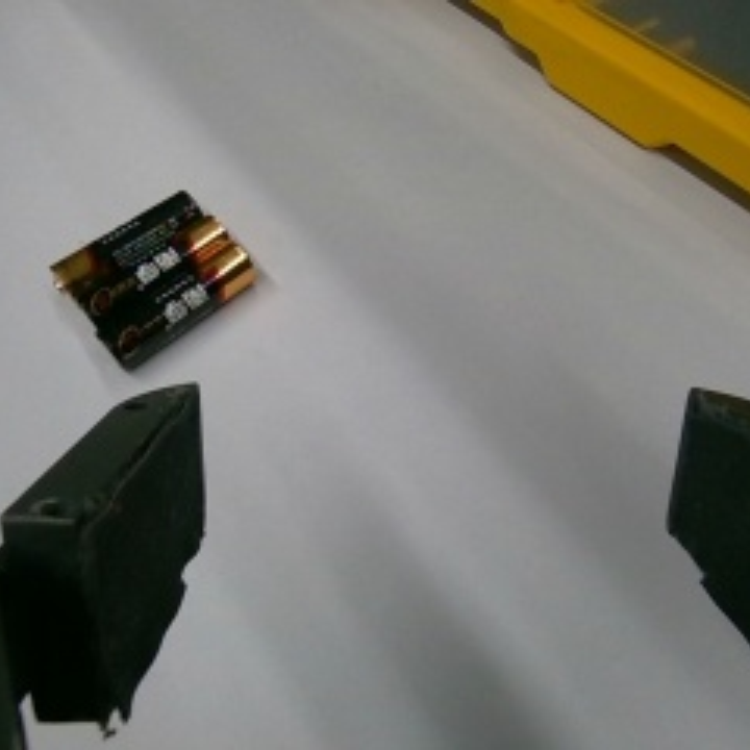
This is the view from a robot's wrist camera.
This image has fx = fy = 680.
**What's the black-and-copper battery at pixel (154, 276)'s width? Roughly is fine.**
roughly 5 cm

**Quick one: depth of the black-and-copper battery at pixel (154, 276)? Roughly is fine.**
roughly 20 cm

